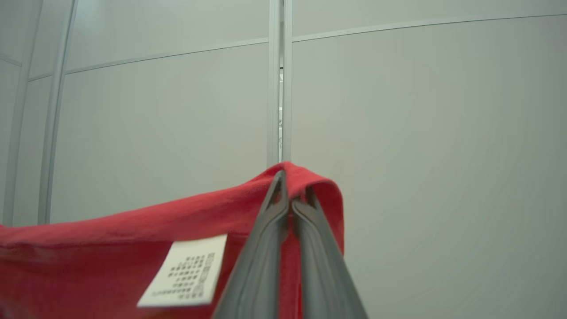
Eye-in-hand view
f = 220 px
Between pixel (64, 21) and pixel (338, 106), which is at greater depth? Tell me briefly.
Pixel (64, 21) sits farther back.
What's the range from the camera to pixel (442, 67)? Tell me briefly.
649 mm, roughly.
Which one is closer up, pixel (145, 85) or pixel (436, 235)? Tell me briefly.
Pixel (436, 235).
Let me know the depth of pixel (371, 16). Tell me briefly.
That's 723 mm.
Depth of pixel (262, 161) from the viewer? Tell me briefly.
Somewhere near 721 mm.
For the log: distance between pixel (442, 67) and pixel (371, 16)? Tell me briefly.
About 284 mm.
what is distance between pixel (145, 85) and pixel (64, 21)
Tell me briefly.
Approximately 608 mm.
